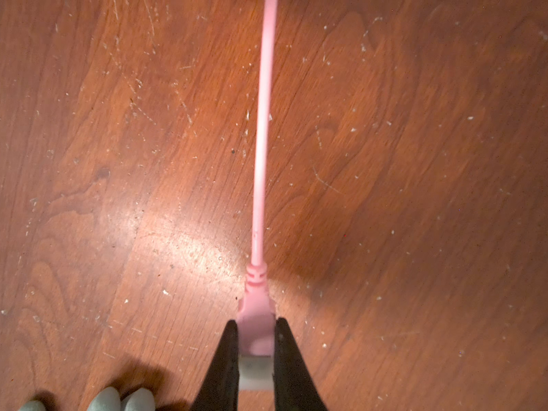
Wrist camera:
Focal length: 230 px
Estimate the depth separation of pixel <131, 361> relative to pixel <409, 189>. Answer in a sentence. The difference in camera distance, pixel <131, 361> minus pixel <409, 189>, is 2.3 cm.
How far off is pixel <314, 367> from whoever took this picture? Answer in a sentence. The estimated depth of pixel <314, 367> from the camera is 14.5 cm.
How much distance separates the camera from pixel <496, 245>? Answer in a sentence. Along the camera's viewing axis, pixel <496, 245> is 13.1 cm out.
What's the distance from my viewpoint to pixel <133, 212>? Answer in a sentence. Pixel <133, 212> appears at a camera distance of 13.5 cm.
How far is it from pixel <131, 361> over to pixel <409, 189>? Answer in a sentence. A straight line from pixel <131, 361> to pixel <409, 189> would be 20.0 cm long.
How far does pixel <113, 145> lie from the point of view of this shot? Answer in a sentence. Measured from the camera, pixel <113, 145> is 12.9 cm away.
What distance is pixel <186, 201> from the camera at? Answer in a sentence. The camera sees pixel <186, 201> at a depth of 13.2 cm.
